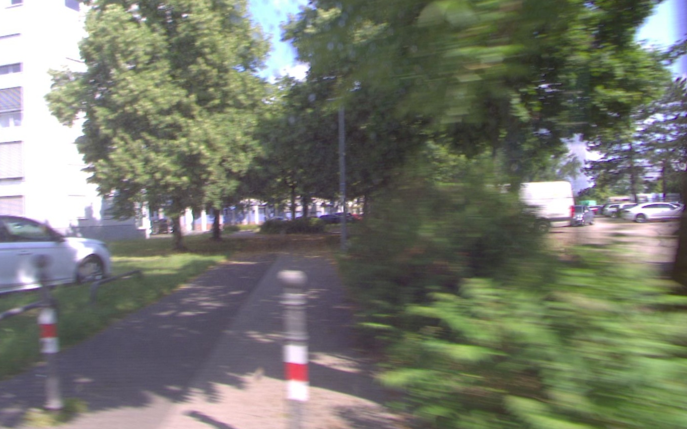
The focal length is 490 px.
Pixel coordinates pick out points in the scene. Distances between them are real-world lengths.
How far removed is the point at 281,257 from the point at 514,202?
9926mm

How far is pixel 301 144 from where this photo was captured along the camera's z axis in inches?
662

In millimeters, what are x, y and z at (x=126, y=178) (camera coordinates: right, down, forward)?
(-7126, -1135, 16086)

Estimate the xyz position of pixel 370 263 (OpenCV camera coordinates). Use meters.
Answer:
(0.29, 0.50, 5.29)

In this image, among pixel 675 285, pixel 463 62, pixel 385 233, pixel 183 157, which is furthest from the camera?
pixel 183 157

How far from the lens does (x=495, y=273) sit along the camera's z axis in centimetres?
452

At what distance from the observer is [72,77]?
54.3 ft

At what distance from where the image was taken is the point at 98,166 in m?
15.7

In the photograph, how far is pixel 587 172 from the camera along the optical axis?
214 feet

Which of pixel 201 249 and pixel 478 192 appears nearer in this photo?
pixel 478 192

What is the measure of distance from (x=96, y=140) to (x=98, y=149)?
143 cm

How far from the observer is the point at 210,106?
18.3 meters

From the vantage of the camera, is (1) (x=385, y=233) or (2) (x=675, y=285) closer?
(1) (x=385, y=233)

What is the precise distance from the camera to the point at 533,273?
4021 mm

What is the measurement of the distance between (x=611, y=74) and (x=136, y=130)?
15582mm

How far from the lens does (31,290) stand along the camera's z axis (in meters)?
7.72

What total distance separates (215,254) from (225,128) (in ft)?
14.6

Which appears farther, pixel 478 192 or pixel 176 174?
pixel 176 174

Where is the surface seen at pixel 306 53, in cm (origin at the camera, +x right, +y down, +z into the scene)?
(-21, -86, 272)

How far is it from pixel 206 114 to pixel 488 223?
14.6 m

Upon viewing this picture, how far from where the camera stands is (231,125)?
17504 mm

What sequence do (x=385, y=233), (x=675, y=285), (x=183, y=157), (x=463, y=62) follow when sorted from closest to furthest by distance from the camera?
(x=463, y=62) < (x=385, y=233) < (x=675, y=285) < (x=183, y=157)

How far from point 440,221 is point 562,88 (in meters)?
9.33
